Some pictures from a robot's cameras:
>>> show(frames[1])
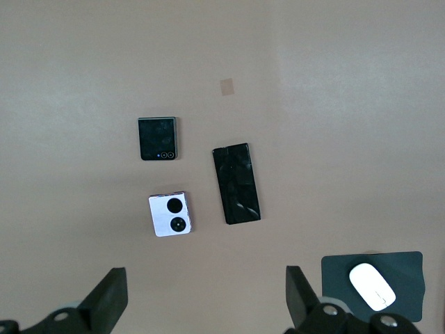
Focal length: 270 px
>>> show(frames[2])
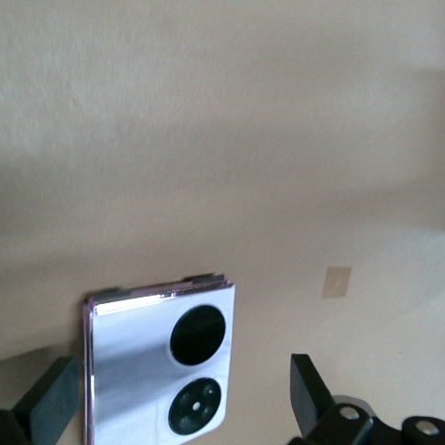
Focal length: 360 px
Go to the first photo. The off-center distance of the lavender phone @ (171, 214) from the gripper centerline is 3.9 inches left.
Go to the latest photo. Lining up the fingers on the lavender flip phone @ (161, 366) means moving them 0.5 inches left and 0.3 inches down.
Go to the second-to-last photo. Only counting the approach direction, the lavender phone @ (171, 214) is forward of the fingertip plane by 14.9 inches.
